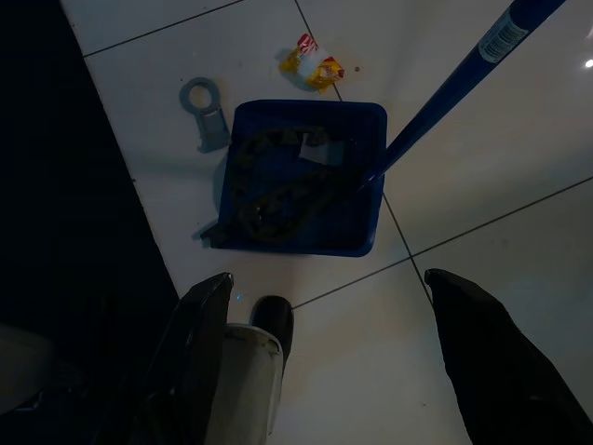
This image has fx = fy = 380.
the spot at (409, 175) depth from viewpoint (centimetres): 71
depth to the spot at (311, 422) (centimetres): 65
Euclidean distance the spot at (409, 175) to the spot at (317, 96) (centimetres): 23
